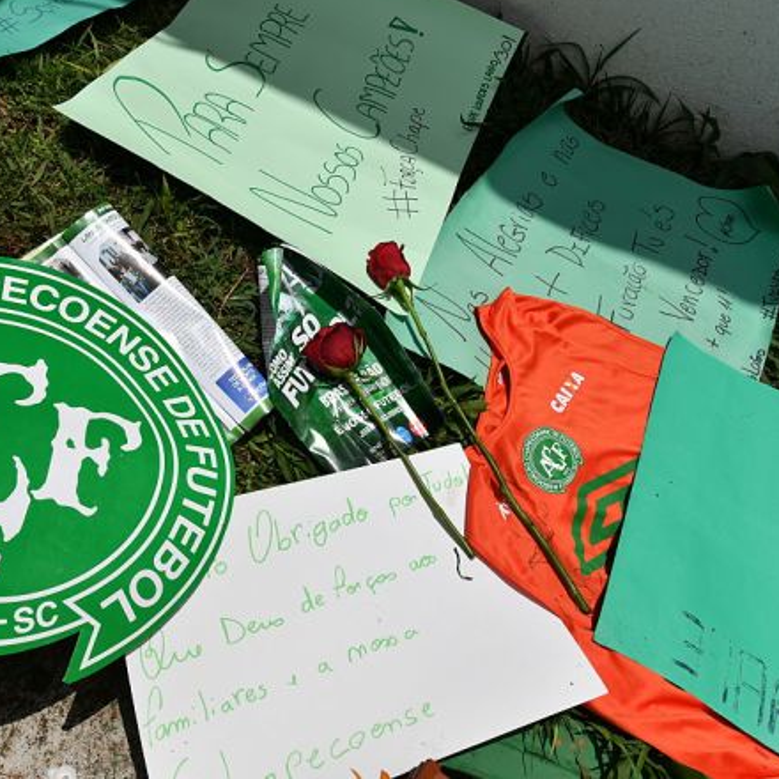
Along the viewing direction, how far away is the folded newspaper page?
A. 0.66 metres
B. 1.40 metres
C. 0.31 metres
Answer: B
What's the camera depth reading for pixel (190, 593)?
A. 1.24 metres
B. 1.98 metres
C. 0.78 metres
Answer: A
How far off is pixel (539, 220) from whoever took this picture?
A. 14.78 metres
B. 1.58 metres
C. 7.01 metres
D. 3.33 metres
Answer: B
The handwritten message note near (606, 248) is how far from the folded newspaper page near (163, 308)?
A. 1.60 metres
B. 0.60 metres
C. 0.98 metres
Answer: B
I want to know how far the handwritten message note near (606, 248) is from the camera.
A. 1.58 metres
B. 1.04 metres
Answer: A
i need the depth for pixel (370, 133)
A. 0.83 metres
B. 1.56 metres
C. 2.95 metres
D. 0.44 metres
Answer: B
